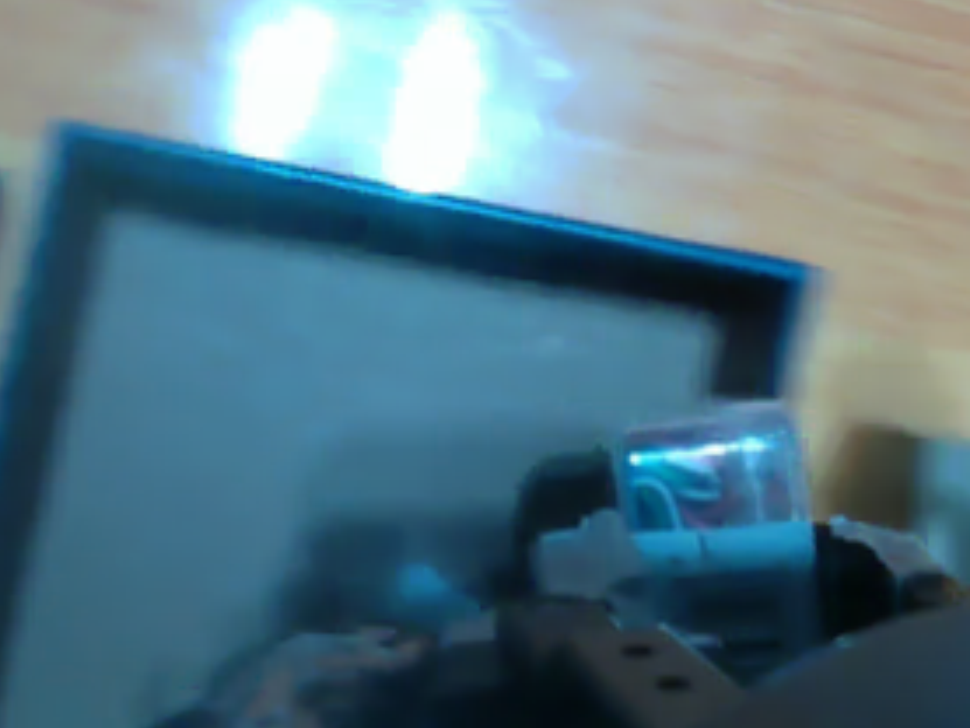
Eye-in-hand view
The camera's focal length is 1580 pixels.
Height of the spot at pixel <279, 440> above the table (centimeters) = 0.0
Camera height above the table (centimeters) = 36.3
